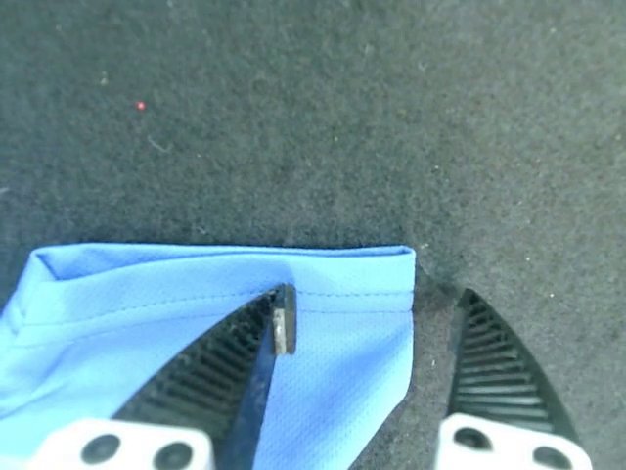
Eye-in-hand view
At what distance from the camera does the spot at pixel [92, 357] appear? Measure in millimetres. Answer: roughly 134 mm
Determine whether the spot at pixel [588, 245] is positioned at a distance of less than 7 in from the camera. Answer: yes
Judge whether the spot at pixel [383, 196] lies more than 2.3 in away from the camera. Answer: yes
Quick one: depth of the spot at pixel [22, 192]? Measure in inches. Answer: roughly 5.4 in
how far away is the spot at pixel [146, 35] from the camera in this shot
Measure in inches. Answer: roughly 4.7 in
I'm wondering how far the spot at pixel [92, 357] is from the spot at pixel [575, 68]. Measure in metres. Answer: roughly 0.155 m
